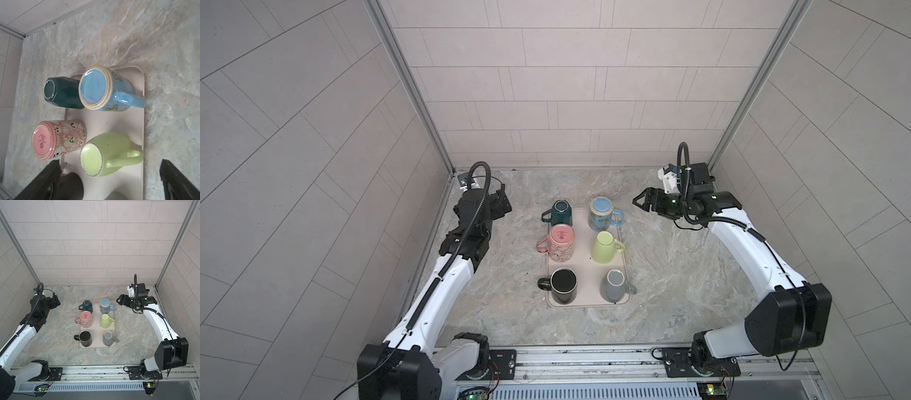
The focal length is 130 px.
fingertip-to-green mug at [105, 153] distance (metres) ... 0.156
